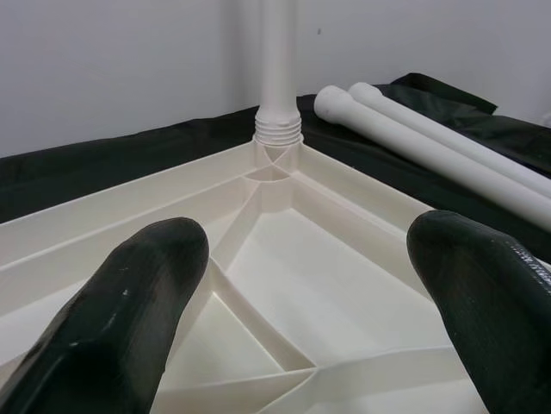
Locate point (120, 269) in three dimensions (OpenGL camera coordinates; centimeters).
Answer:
(-3.0, -1.2, -6.7)

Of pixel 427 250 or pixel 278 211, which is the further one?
pixel 278 211

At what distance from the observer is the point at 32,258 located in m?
0.18

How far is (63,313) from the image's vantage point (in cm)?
6.1

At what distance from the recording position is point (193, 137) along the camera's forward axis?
36.2 centimetres

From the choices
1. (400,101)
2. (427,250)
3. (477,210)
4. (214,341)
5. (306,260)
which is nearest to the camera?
(427,250)

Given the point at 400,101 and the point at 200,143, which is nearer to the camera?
the point at 200,143

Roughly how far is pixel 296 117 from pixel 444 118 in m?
0.27

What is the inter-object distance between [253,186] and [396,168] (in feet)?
0.49

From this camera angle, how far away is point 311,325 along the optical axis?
18.6 centimetres

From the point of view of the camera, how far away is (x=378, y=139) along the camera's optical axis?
1.274ft

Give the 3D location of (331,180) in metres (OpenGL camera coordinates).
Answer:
(0.045, 0.021, -0.286)

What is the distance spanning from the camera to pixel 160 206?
0.769ft

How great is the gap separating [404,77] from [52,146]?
0.52 metres

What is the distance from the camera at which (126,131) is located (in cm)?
36.9

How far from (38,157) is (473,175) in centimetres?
39.9

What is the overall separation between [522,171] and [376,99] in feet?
0.56

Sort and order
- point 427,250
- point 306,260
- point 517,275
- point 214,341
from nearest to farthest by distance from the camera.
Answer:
point 517,275 → point 427,250 → point 214,341 → point 306,260

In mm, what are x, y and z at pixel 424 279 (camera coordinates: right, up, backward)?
(40, -19, -92)

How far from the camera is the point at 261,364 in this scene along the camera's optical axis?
16.0 centimetres

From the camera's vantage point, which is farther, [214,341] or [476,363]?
[214,341]

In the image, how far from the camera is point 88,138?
351 millimetres

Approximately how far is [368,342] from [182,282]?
0.12m
